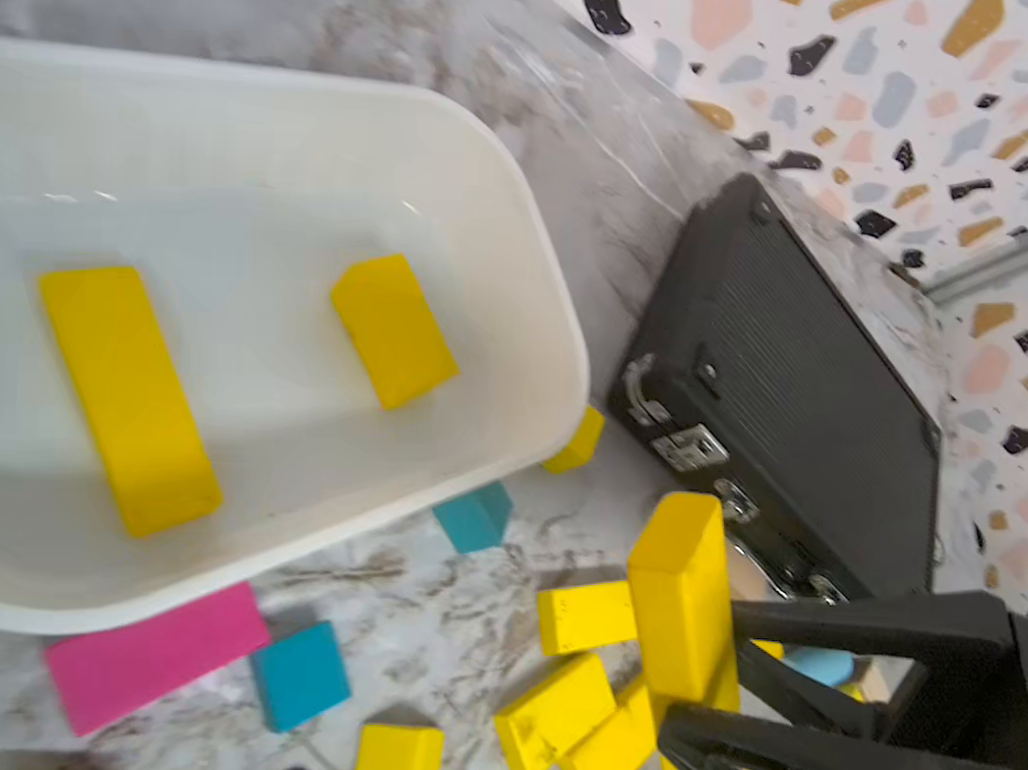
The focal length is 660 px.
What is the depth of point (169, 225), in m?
0.263
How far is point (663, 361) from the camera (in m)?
0.369
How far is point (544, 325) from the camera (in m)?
0.319
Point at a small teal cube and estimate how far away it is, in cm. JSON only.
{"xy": [296, 666], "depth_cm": 24.9}
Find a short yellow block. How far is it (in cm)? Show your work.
Location: (381, 306)
Opposite edges: (355, 346), (430, 310)
Size in pixels = sqrt((430 - 355)^2 + (346 - 310)^2) = 83 px
Real size ≈ 3.5 cm
Depth = focal length * real size / size in pixels = 660 * 3.5 / 83 = 27.8 cm
